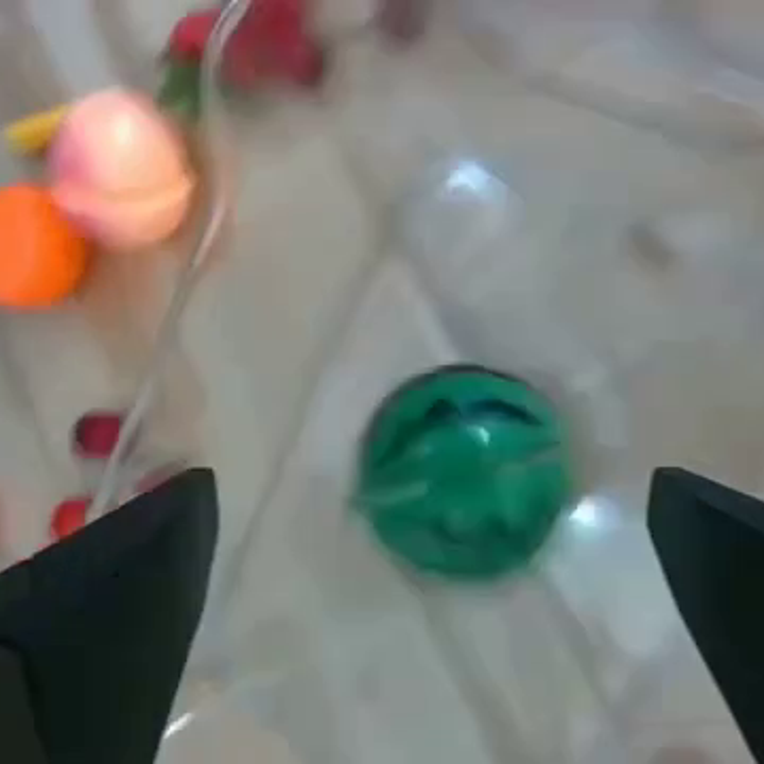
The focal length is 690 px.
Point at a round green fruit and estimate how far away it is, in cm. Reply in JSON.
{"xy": [463, 467], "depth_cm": 20.8}
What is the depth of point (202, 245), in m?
0.28
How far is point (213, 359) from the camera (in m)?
0.28
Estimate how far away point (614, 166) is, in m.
0.22
